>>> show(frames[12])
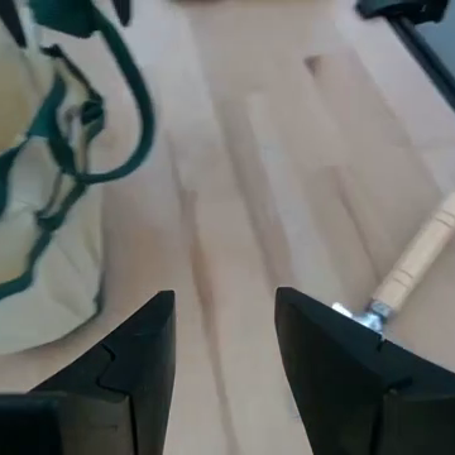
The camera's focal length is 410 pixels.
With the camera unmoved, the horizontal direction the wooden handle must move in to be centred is left.
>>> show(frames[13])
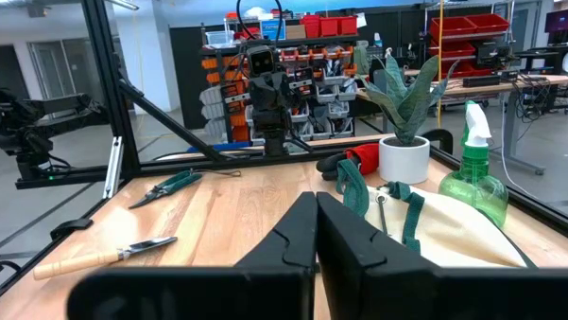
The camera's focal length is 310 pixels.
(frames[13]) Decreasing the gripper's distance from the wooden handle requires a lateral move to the left.
